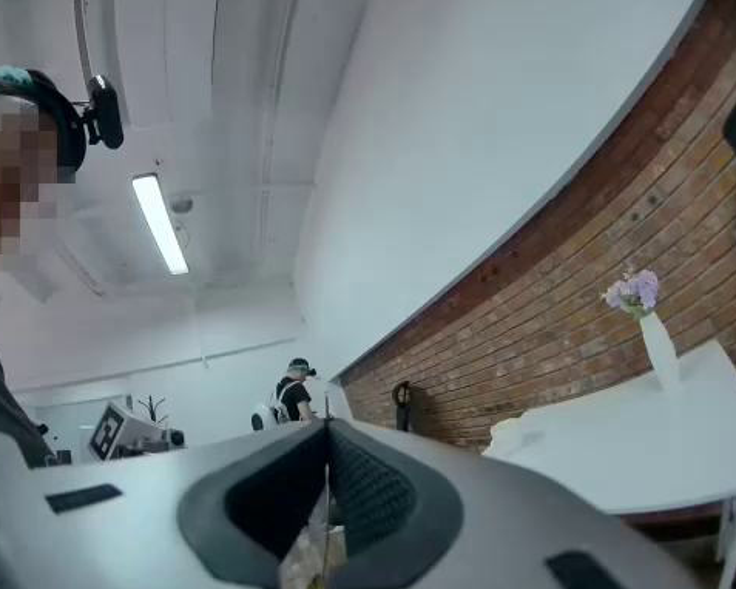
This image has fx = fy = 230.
How far from the camera would you say the spot at (184, 119) is? roughly 4 ft
Depth reading at the spot at (244, 190)? roughly 6 ft
Of the spot at (204, 353) and the spot at (398, 355), which lies nearer to the camera? the spot at (398, 355)
If you measured from the camera, would the spot at (449, 165) or the spot at (122, 202) be closer? the spot at (449, 165)
How far is the spot at (420, 296) from me, looking through this camera? roughly 4 ft
